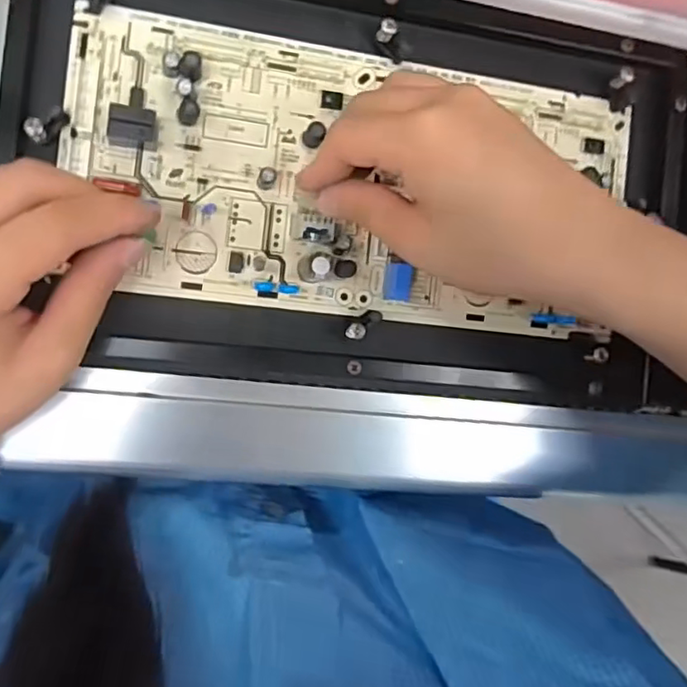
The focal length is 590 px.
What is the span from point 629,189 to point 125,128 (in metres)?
0.264

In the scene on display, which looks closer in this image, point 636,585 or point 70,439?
point 70,439

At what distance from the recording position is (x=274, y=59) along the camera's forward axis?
276mm

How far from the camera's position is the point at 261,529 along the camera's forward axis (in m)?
0.280

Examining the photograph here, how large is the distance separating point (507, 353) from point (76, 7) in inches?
10.82

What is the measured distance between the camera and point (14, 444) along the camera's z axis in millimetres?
465

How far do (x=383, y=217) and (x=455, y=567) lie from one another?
0.515 ft

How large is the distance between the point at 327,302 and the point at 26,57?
17.6 cm

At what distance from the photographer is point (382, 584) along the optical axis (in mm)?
257

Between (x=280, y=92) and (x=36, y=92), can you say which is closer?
(x=36, y=92)

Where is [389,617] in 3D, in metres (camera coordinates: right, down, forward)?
(0.017, 0.106, 0.242)

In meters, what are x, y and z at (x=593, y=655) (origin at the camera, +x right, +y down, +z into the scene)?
(0.088, 0.110, 0.229)

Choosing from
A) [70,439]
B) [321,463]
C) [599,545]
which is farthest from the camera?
[599,545]

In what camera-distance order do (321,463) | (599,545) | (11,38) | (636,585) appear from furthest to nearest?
(599,545)
(636,585)
(321,463)
(11,38)

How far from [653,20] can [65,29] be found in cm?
30.5

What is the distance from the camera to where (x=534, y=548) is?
12.21 inches

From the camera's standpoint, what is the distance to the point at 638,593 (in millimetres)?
1113

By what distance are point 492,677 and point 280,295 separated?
0.174 m

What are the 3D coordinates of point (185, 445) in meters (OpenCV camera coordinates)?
(-0.150, 0.096, 0.555)

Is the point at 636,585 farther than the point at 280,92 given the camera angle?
Yes

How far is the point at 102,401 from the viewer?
51.0cm

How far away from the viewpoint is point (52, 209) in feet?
0.606

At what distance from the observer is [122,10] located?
0.255 m
